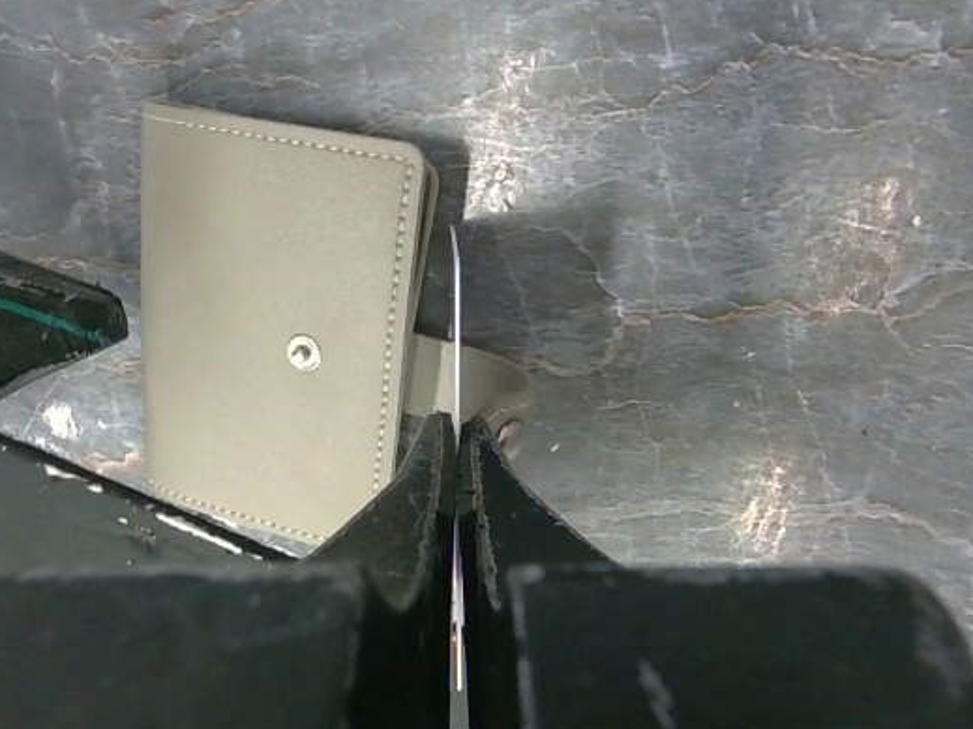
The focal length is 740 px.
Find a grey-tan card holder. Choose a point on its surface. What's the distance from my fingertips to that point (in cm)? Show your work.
Where the fingertips would meet: pixel (456, 436), depth ≈ 14.9 cm
Grey-tan card holder: pixel (285, 233), depth ≈ 16.9 cm
Forward = object depth - fingertip depth = 16.9 - 14.9 = 2.0 cm
Right of the fingertips ≈ -4.0 cm
Down from the fingertips ≈ -4.4 cm
Total distance = √(forward² + right² + down²) = √(2.0² + (-4.0)² + (-4.4)²) = 6.3 cm
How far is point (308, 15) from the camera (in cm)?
16.9
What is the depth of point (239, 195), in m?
0.17
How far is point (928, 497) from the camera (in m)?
0.15
